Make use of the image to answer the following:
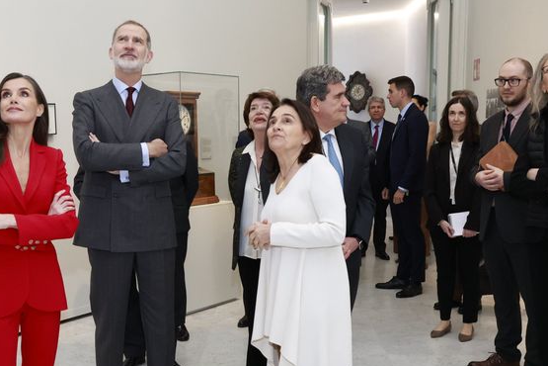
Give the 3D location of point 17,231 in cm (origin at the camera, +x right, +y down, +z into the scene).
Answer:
(-89, 17, 241)

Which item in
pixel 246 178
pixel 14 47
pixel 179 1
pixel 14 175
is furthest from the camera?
pixel 179 1

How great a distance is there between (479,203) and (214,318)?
7.27ft

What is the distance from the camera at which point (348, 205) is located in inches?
136

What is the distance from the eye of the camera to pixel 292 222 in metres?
2.54

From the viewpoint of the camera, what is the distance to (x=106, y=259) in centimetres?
330

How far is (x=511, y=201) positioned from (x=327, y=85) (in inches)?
56.0

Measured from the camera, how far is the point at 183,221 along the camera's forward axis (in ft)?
15.3

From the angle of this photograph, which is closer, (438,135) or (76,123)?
(76,123)

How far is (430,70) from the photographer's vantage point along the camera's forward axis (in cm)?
989

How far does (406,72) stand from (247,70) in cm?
689

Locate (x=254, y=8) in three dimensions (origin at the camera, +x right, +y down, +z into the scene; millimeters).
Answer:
(-216, -1784, 7578)

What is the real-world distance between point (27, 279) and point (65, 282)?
3049 millimetres

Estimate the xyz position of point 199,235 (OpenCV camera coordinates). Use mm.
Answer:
(-603, 429, 5801)

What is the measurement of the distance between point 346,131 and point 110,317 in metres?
1.42

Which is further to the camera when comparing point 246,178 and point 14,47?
point 14,47

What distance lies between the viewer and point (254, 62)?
24.9ft

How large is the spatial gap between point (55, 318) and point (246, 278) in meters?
1.71

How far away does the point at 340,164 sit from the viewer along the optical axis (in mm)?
3413

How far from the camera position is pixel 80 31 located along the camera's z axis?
5533mm

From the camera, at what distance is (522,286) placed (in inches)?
163

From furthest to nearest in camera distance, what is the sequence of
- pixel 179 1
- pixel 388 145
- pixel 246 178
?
pixel 388 145 > pixel 179 1 > pixel 246 178

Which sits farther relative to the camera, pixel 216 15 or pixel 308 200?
pixel 216 15
